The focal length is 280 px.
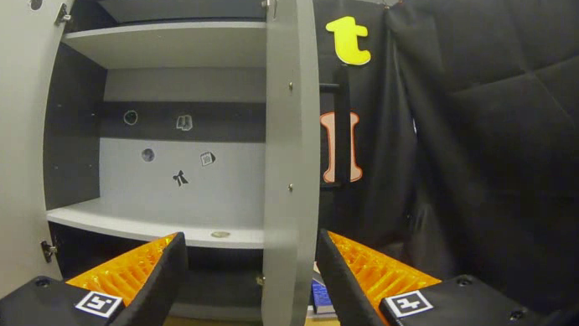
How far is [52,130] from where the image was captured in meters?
0.402

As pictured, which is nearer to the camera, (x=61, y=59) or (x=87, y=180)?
(x=61, y=59)

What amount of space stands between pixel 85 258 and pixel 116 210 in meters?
0.211

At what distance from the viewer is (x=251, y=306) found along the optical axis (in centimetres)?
48.6

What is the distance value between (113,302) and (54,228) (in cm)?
56.8

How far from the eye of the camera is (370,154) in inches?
42.97

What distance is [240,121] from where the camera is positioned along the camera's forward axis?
2.247 feet

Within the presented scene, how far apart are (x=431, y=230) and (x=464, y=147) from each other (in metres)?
0.407

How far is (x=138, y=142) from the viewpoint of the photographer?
25.06 inches

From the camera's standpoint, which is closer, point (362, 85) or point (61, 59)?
point (61, 59)

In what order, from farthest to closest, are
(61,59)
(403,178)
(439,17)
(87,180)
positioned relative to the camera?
(403,178) → (439,17) → (87,180) → (61,59)

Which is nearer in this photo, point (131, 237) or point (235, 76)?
point (131, 237)

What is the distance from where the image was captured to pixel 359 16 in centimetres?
109.7

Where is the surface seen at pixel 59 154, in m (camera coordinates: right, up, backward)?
(-0.506, -0.004, -0.434)

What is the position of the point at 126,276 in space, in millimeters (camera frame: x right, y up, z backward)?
(-67, -61, -92)

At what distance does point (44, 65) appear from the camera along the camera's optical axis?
33.5 cm

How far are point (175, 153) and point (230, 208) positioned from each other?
0.719 feet

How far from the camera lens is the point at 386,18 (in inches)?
43.85

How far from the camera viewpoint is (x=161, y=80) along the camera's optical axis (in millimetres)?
641

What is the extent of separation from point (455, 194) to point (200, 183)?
82.9 centimetres

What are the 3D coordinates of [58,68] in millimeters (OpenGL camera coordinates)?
(-504, 214, -387)

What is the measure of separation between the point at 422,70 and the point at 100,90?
1.151 metres

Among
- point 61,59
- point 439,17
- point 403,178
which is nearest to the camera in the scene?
point 61,59
